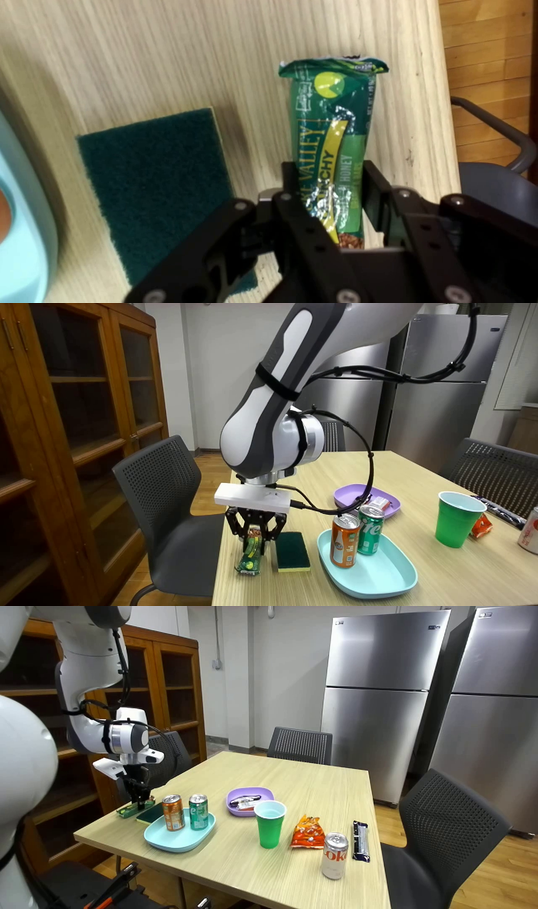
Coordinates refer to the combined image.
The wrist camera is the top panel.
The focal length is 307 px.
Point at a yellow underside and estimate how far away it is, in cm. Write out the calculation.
Pixel: (156, 193)
Endpoints: (101, 212), (229, 179)
Size in the image = √((229 − 101)² + (212 − 179)²) = 132 px
Actual size ≈ 7.0 cm
Depth = focal length × actual size ÷ size in the image = 307 × 7.0 ÷ 132 = 16.3 cm
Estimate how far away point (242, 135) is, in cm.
17.6
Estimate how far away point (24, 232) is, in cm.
18.1
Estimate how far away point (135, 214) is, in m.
0.165
